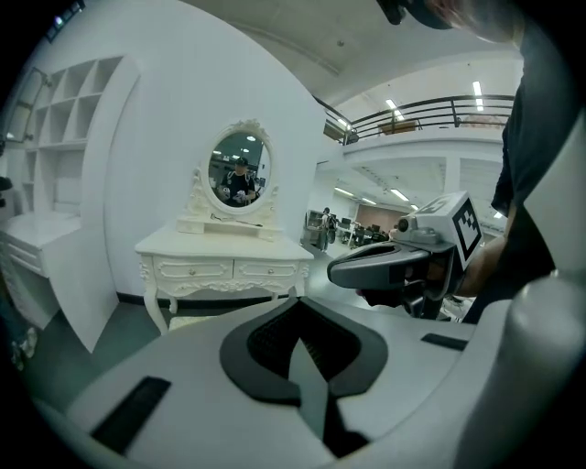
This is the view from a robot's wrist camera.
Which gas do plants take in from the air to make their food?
Carbon dioxide
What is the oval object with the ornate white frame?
It is a mirror on top of a white dressing table.
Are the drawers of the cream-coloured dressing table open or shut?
Both of the front drawers are shut.
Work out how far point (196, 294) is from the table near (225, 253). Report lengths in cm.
About 75.8 centimetres apart.
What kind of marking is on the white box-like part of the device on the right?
It has a black and white square marker pattern, like a blocky code.
